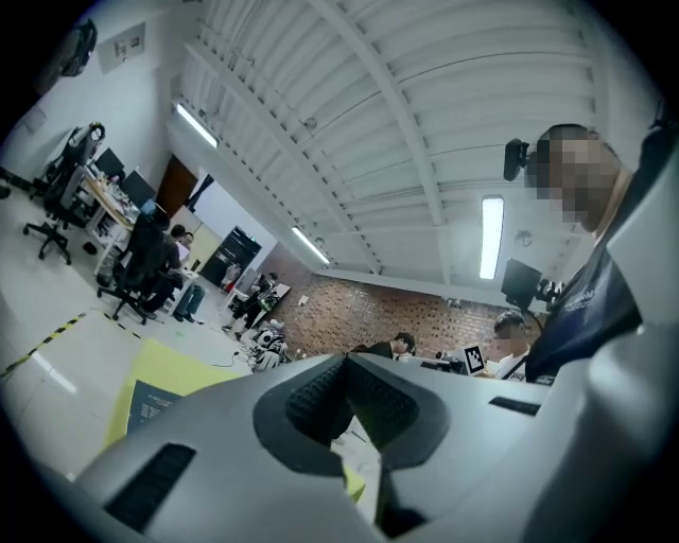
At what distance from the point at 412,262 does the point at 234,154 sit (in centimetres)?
421.6

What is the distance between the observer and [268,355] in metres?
2.17

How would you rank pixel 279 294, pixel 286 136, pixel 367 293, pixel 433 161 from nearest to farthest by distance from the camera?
1. pixel 433 161
2. pixel 286 136
3. pixel 367 293
4. pixel 279 294

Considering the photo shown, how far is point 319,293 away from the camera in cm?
433.0

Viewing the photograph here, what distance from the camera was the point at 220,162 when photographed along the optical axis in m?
2.55

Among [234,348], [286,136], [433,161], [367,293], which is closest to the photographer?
[433,161]

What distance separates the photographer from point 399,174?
5.387 ft

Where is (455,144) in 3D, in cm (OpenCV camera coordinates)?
(103.4, -121.0, 106.4)

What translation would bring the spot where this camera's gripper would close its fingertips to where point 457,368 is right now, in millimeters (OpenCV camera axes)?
(208, 124, 134)

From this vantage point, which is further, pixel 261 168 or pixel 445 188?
pixel 261 168

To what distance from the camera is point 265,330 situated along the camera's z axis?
356.0cm

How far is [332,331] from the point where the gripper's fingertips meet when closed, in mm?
3437

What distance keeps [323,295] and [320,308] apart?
0.38 metres

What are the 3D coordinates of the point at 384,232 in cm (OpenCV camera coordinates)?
(69.7, -72.7, 265.6)

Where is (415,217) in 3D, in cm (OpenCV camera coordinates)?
(99.4, -79.9, 206.3)

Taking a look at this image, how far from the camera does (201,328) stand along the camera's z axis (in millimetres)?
2076

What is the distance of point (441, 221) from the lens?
5.506 feet

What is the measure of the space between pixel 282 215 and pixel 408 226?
2777mm

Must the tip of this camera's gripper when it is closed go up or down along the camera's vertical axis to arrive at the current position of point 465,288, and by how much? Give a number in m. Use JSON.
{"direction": "down", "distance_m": 0.175}

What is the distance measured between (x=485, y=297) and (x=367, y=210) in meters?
2.33

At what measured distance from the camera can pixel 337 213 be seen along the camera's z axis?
2559 millimetres

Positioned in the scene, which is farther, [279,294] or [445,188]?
[279,294]

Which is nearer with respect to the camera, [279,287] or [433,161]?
[433,161]

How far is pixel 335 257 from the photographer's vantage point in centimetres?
438.0

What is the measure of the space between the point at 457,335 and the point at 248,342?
3.86 metres

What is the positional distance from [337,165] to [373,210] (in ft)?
2.72

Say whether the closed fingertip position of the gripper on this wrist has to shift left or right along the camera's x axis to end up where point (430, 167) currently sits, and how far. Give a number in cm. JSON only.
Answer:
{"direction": "right", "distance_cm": 85.4}
